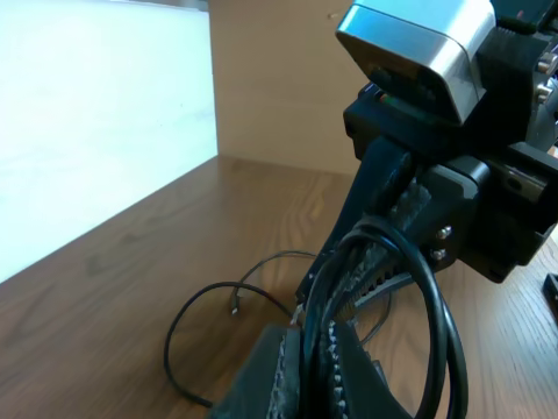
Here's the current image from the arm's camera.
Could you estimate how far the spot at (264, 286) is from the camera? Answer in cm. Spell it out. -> Fifty-four centimetres.
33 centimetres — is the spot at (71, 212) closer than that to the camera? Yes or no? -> No.
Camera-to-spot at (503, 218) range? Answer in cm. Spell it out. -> Fifteen centimetres.
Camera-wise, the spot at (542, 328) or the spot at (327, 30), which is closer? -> The spot at (542, 328).
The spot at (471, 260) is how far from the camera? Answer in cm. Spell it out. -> Eighteen centimetres.
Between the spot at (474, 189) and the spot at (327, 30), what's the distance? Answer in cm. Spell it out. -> Seventy-nine centimetres.
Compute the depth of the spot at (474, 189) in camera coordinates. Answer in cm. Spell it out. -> Fourteen centimetres.
